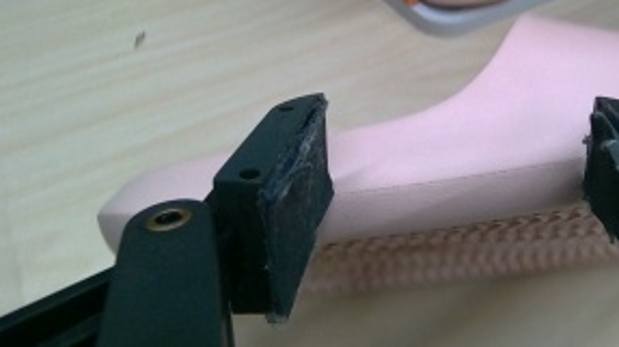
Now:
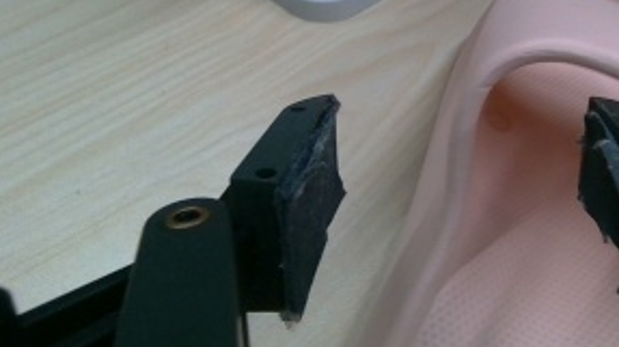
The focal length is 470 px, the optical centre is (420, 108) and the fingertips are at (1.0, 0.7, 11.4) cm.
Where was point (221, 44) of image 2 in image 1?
[367, 43]
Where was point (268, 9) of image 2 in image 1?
[402, 24]
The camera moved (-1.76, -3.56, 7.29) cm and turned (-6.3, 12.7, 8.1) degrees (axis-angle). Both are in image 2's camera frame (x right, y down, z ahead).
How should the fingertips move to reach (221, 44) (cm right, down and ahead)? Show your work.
Match in image 1: (367, 43)
Lens distortion: small
Without the rotation = (367, 43) rotated by (6.3, -12.7, -8.1) degrees = (241, 1)
Shift in y = 1 − 44 = -43 px
Pixels from centre = 1 − 108 = -107 px
Depth = (focal length × move down − pixels from centre × move ahead) / shift = (470 × (-3.56) − (-107) × 7.29) / (-43) = (-1673.2 − (-780.03)) / (-43) = -893.17 / (-43) = 20.8 cm
Right of the camera = (x − centre x) × depth / focal length = (221 − 420) × 20.8 / 470 = -8.8 cm
Down from the camera = (y − centre y) × depth / focal length = (44 − 108) × 20.8 / 470 = -2.8 cm
Offset = (right, down, depth) − fingertips = (-8.8, -2.8, 20.8) − (1.0, 0.7, 11.4) = (-9.8, -3.5, 9.4) cm
Would closing now pinch that exact spot? no
